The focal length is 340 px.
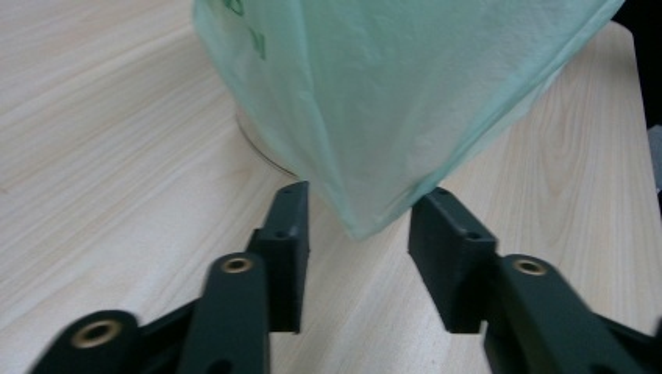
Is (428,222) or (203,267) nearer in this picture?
(428,222)

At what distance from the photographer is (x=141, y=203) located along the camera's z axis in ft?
0.545

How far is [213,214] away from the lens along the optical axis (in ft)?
0.553

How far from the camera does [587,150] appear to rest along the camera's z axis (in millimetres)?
249

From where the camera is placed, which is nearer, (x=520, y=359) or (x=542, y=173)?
(x=520, y=359)

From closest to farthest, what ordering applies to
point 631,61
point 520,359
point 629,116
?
point 520,359 → point 629,116 → point 631,61

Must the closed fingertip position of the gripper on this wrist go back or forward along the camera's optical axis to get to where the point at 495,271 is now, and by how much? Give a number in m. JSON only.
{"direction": "back", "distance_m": 0.043}

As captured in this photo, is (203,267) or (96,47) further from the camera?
(96,47)

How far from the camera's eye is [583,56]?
13.53 inches

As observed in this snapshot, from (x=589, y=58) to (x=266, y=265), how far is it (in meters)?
0.417

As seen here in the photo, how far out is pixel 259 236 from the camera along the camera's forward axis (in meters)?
0.076

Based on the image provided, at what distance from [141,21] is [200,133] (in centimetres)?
13.6

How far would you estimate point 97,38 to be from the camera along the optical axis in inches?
9.45

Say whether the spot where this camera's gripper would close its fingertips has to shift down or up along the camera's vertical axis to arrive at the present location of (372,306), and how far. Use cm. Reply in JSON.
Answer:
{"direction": "down", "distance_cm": 4.8}

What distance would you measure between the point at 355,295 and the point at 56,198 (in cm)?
14.9

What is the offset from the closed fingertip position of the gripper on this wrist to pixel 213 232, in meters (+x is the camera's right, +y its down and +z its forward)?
(-0.067, 0.016, 0.050)

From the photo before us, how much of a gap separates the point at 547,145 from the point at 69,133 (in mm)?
308

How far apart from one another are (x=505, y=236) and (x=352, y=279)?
94mm

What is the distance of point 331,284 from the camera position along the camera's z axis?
15.6 cm

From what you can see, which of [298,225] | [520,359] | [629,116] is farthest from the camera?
[629,116]

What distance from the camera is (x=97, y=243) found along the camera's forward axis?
0.494ft

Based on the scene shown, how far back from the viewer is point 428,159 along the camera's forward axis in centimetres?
9.6

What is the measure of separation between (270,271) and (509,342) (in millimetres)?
50

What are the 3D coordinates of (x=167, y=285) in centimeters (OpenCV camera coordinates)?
(-6.9, 4.3, 14.4)

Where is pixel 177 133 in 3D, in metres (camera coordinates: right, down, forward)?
(-0.089, -0.031, 0.197)

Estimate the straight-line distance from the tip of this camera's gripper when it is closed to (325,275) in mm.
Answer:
59

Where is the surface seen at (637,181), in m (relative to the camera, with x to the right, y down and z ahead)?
(0.217, -0.003, 0.236)
